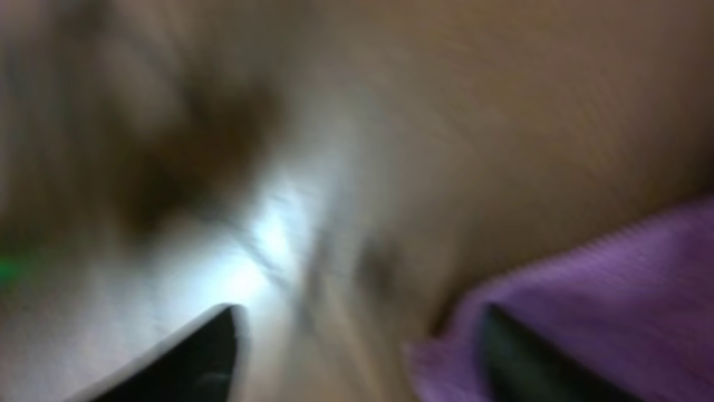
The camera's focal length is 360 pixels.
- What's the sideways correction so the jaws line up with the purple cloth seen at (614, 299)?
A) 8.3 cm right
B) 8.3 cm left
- A
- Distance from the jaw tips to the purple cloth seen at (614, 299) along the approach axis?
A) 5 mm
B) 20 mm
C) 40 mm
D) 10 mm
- B
